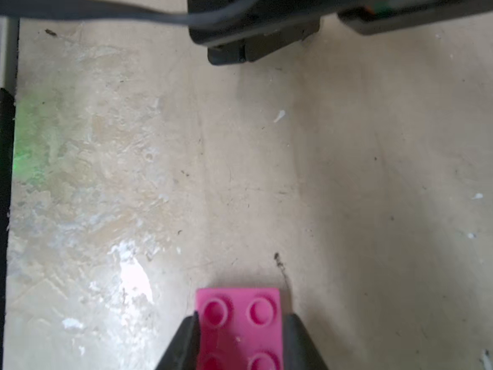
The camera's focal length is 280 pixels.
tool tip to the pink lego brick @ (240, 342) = 4 mm
